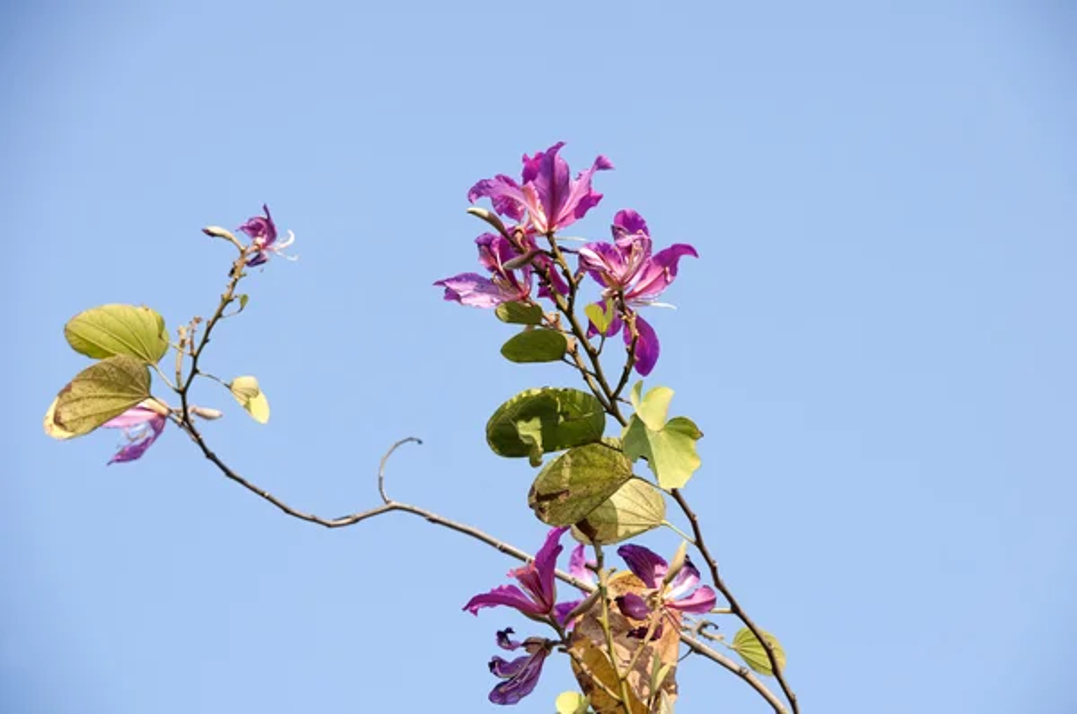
Q1. How far does the leaf pair @ <113, 368> lie from the point of view of this shot?
A1. Estimated at 1241 mm.

Q2. Report the depth value at the green leaf @ <544, 422>.
A2. About 1166 mm.

Q3. Does pixel <516, 440> fall at a range of less than 2000 mm from the camera? Answer yes or no.
A3. yes

Q4. How far is the flower cluster @ <595, 259> from where the picture was taken?
A4. I'd estimate 1177 mm.

Q5. Camera distance of the curved branch @ <460, 530>?
A5. Its depth is about 1342 mm.

Q6. Estimate how far from the lens pixel <620, 494> is.
A6. Depth: 1212 mm.

Q7. Guess how far pixel <571, 440> is from the lens.
A7. I'd estimate 1172 mm.

